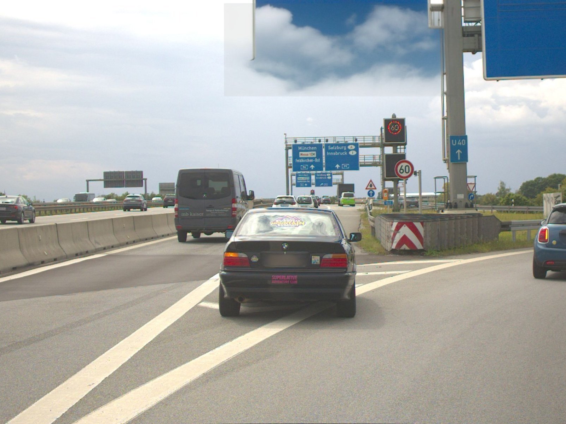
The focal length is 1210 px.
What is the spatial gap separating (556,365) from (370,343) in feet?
6.72

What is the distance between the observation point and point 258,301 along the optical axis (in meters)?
14.1

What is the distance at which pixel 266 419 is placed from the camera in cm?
823

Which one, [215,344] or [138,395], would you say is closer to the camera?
[138,395]

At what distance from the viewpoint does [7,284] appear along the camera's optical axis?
20.0 meters

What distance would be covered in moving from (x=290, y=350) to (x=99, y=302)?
5488 mm

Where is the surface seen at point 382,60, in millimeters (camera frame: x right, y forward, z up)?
(3216, 39250, 4879)

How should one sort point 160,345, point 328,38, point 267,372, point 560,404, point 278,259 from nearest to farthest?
1. point 560,404
2. point 267,372
3. point 160,345
4. point 278,259
5. point 328,38

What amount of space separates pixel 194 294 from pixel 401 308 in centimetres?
354

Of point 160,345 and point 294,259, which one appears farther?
point 294,259

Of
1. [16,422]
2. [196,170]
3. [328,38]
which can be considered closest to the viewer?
[16,422]

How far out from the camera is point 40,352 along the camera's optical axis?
1167 cm

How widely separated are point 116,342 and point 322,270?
2.72 meters

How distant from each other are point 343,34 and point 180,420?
3204 centimetres

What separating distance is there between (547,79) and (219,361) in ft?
99.0

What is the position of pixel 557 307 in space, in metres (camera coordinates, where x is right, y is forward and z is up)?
(3.84, 16.89, -1.33)

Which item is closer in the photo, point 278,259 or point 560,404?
point 560,404

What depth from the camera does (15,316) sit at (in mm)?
14926

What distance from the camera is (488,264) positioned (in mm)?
26925

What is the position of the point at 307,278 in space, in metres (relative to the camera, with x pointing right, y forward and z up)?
(0.28, 13.93, -0.76)

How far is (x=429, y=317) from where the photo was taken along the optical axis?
1521 centimetres

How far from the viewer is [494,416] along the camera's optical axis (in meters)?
8.43

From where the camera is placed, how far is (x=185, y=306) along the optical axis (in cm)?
1640
